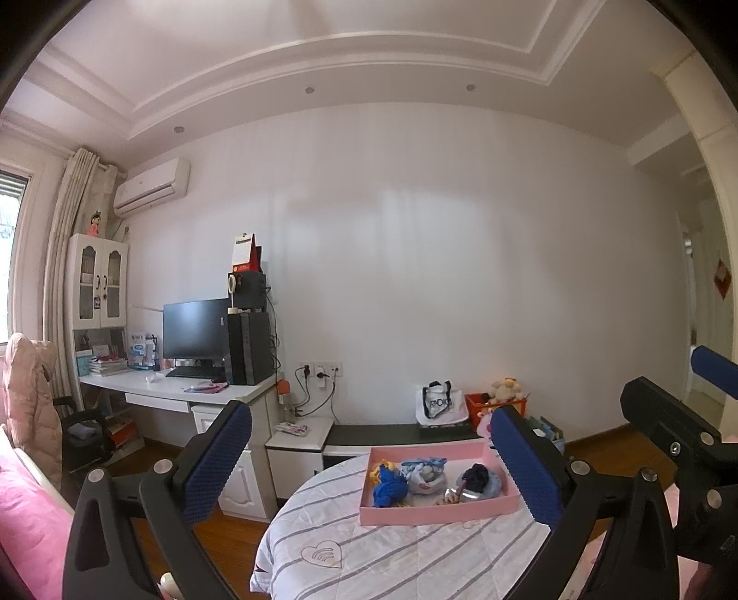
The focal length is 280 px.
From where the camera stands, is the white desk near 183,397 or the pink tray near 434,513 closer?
Pretty sure it's the pink tray.
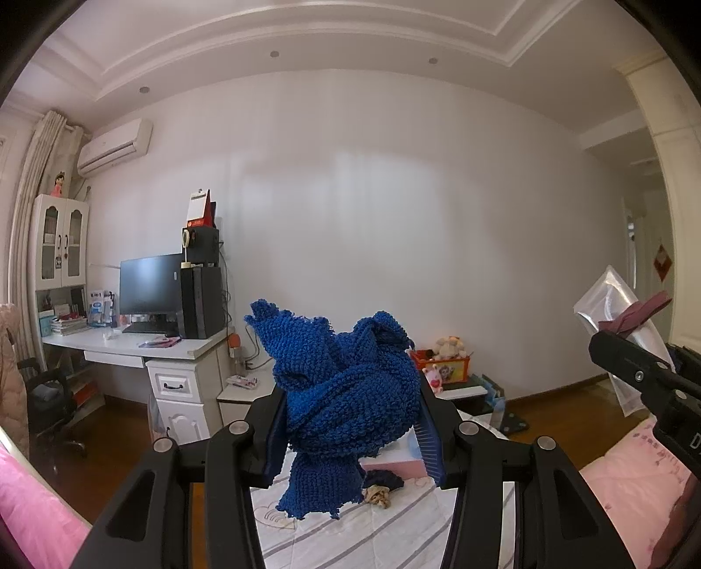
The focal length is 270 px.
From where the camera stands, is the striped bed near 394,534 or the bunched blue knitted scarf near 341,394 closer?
Pretty sure it's the bunched blue knitted scarf.
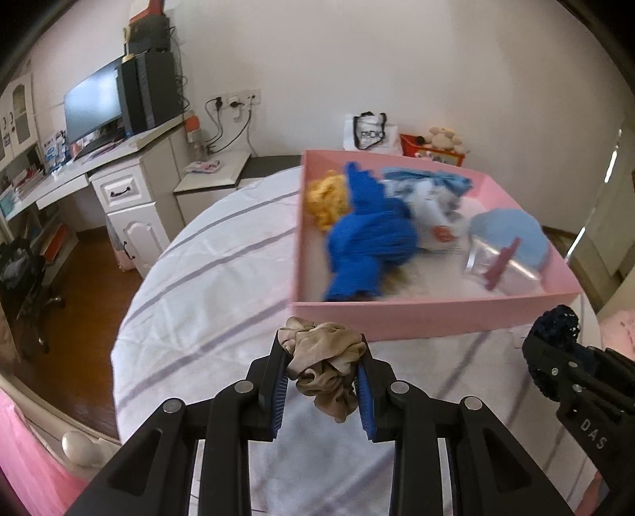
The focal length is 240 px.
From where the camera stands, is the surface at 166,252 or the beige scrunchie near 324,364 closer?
Pretty sure it's the beige scrunchie near 324,364.
